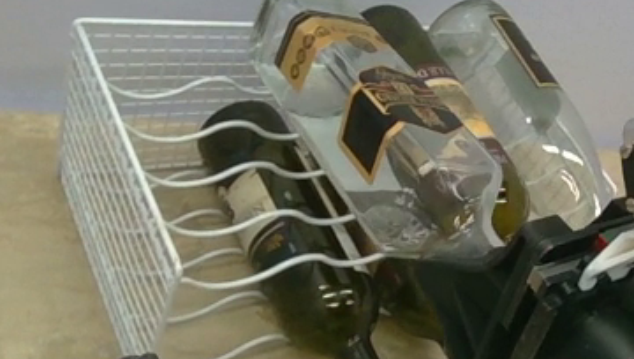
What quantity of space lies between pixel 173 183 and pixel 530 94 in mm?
282

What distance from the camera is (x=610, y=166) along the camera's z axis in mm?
880

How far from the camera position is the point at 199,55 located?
570mm

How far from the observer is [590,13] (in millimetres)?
740

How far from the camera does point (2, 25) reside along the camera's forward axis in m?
0.60

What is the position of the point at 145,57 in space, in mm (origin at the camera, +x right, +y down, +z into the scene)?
(-115, -82, 553)

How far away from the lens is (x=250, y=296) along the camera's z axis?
23.24 inches

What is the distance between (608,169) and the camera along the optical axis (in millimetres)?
875

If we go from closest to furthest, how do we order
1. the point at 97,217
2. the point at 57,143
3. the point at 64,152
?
the point at 97,217 < the point at 64,152 < the point at 57,143

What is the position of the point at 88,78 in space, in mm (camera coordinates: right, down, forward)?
(-139, -61, 504)

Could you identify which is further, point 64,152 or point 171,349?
point 64,152

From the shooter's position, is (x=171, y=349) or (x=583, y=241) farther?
(x=171, y=349)

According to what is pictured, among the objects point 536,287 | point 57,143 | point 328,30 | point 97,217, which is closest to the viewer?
point 536,287

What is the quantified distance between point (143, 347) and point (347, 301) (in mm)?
139

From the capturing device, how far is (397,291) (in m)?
0.58

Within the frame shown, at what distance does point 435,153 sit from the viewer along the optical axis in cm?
39.4

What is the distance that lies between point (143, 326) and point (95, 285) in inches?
3.88

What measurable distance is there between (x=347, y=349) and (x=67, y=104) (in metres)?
0.25

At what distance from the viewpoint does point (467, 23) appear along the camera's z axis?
0.62 m

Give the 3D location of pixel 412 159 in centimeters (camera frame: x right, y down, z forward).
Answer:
(5.1, -1.0, 39.4)

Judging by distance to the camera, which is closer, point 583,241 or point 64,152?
point 583,241

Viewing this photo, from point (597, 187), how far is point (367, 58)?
23.0cm

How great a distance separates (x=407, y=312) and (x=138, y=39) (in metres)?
0.28
